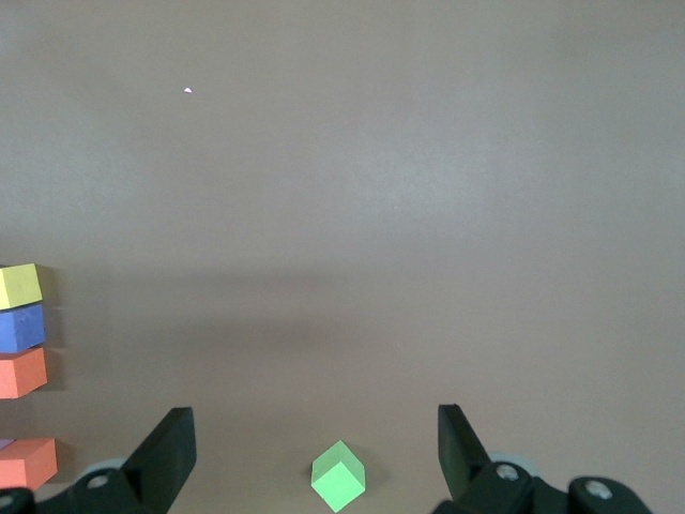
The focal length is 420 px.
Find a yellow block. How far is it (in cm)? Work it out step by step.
Location: (19, 288)
Edge pixels: (15, 265), (21, 305)
Size in the image = √((21 - 15)² + (305 - 265)²) = 40 px
True size ≈ 6.1 cm
Depth = focal length · true size / size in the image = 420 · 6.1 / 40 = 64.0 cm
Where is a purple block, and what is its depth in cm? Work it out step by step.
Location: (23, 329)
Edge pixels: (19, 307), (23, 350)
Size in the image = √((23 - 19)² + (350 - 307)²) = 43 px
True size ≈ 6.5 cm
Depth = focal length · true size / size in the image = 420 · 6.5 / 43 = 63.5 cm
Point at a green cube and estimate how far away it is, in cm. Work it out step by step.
Location: (338, 477)
Edge pixels: (319, 493), (358, 459)
Size in the image = √((358 - 319)² + (493 - 459)²) = 52 px
True size ≈ 7.8 cm
Depth = focal length · true size / size in the image = 420 · 7.8 / 52 = 63.0 cm
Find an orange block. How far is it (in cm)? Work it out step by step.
Location: (23, 369)
Edge pixels: (21, 352), (24, 394)
Size in the image = √((24 - 21)² + (394 - 352)²) = 42 px
True size ≈ 6.4 cm
Depth = focal length · true size / size in the image = 420 · 6.4 / 42 = 64.0 cm
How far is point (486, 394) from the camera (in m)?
0.664
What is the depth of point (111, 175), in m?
0.636
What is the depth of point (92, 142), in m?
0.632
